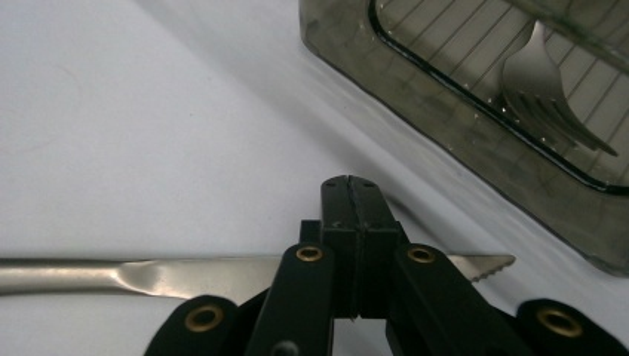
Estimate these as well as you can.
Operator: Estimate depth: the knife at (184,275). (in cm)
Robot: Approximately 10.3 cm.
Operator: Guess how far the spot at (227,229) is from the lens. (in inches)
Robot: That's 4.3 in.
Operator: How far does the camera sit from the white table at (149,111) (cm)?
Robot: I'd estimate 12.3 cm.
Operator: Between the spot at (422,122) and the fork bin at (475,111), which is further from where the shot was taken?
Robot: The spot at (422,122), by depth.
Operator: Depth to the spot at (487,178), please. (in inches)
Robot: Maybe 4.5 in.
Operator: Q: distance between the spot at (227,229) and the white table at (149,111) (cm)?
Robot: 5.6 cm or so.
